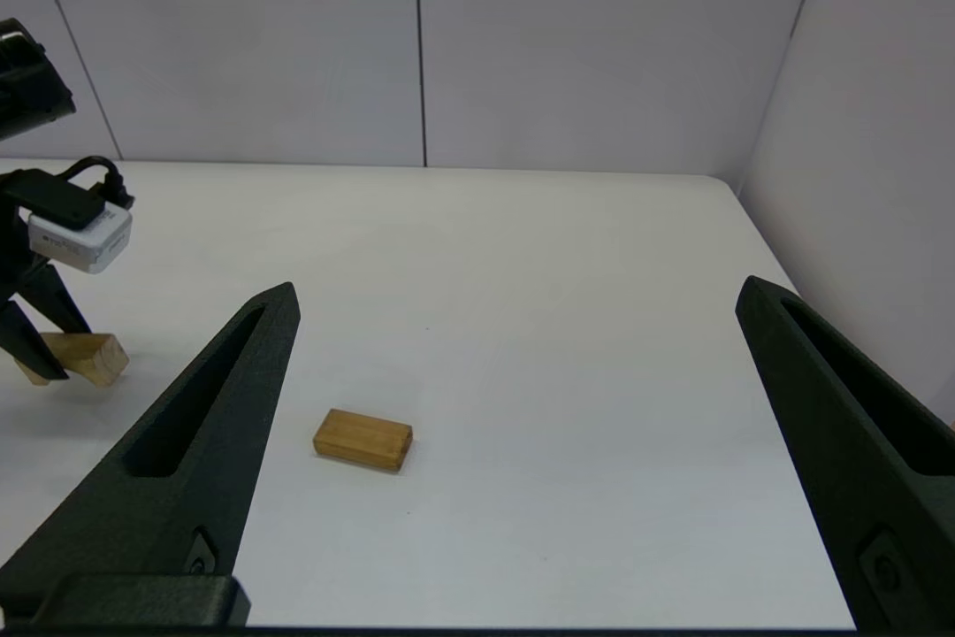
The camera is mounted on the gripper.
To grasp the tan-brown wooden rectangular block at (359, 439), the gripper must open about 2.8 cm.
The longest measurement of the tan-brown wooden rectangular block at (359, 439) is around 5.6 cm.
